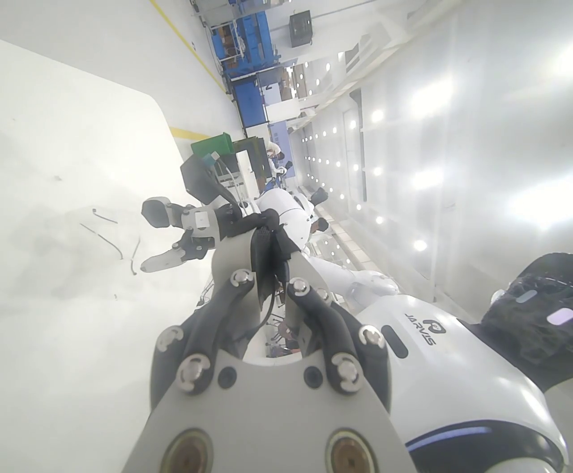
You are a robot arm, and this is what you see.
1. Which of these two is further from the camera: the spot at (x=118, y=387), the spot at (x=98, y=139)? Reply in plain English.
That would be the spot at (x=98, y=139).
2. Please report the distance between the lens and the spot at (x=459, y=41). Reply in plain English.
The depth is 328.1 centimeters.
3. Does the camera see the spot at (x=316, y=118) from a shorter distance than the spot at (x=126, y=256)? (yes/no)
No.
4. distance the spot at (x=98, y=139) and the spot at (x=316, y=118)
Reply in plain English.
723.1 centimeters
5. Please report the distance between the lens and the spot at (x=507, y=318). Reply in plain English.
It's 40.8 centimeters away.
